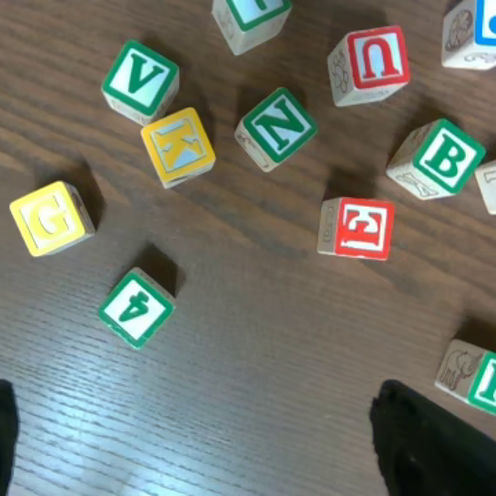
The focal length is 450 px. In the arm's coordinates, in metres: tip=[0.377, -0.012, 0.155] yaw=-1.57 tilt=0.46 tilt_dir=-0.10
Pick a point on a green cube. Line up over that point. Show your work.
Green cube: at (137, 309)
Where the gripper would land: (175, 315)
Gap right in the image ≈ -0.020 m
Gap up in the image ≈ 0.003 m
Image right, in the arm's axes = (cos(yaw), sin(yaw)) = (cos(-1.57), sin(-1.57)) = (0.001, -1.000)
Image up, in the arm's axes = (-sin(yaw), cos(yaw)) = (1.000, 0.001)
Move = gap right * image right + gap up * image up = -0.020 * (0.001, -1.000) + 0.003 * (1.000, 0.001) = (0.003, 0.020) m
Target = tip + move = (0.377, -0.012) + (0.003, 0.020) = (0.380, 0.008) m
Distance to move = sqrt(0.003^2 + 0.020^2) = 0.02022 m
Lined up to begin with (within 0.02 m)? 0.02022 >= 0.02, so no
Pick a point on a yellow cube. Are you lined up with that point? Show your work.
Yellow cube: at (177, 139)
Where the gripper would land: (175, 315)
Gap right in the image ≈ 0.000 m
Gap up in the image ≈ 0.089 m
Image right, in the arm's axes = (cos(yaw), sin(yaw)) = (cos(-1.57), sin(-1.57)) = (0.001, -1.000)
Image up, in the arm's axes = (-sin(yaw), cos(yaw)) = (1.000, 0.001)
Move = gap right * image right + gap up * image up = 0.000 * (0.001, -1.000) + 0.089 * (1.000, 0.001) = (0.089, 0.000) m
Target = tip + move = (0.377, -0.012) + (0.089, 0.000) = (0.466, -0.012) m
Distance to move = sqrt(0.089^2 + 0.000^2) = 0.089 m
Lined up (within 0.02 m)? 0.089 >= 0.02, so no
